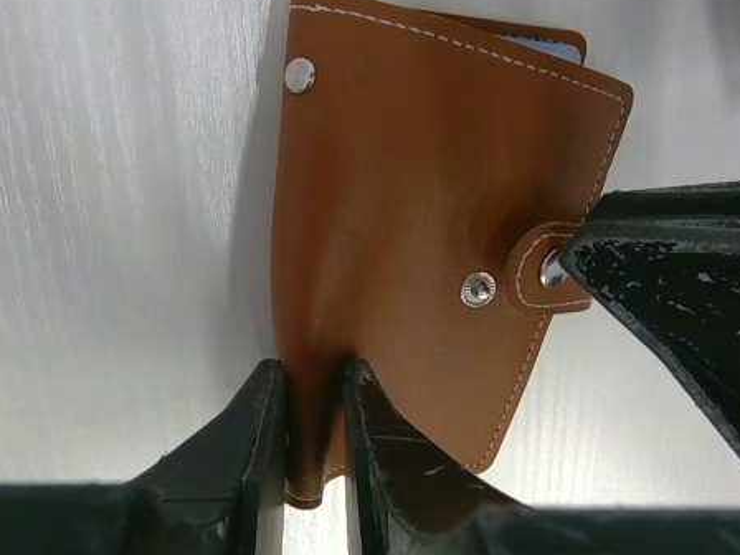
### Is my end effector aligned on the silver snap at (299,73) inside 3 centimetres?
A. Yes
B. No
B. No

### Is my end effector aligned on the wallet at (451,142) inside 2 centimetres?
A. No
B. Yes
A. No

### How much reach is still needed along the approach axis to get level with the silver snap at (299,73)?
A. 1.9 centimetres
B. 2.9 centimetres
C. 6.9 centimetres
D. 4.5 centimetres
B. 2.9 centimetres

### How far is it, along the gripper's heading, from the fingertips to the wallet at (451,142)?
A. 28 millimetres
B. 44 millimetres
A. 28 millimetres

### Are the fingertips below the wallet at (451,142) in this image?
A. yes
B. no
A. yes

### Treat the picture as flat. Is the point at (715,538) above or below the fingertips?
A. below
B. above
A. below

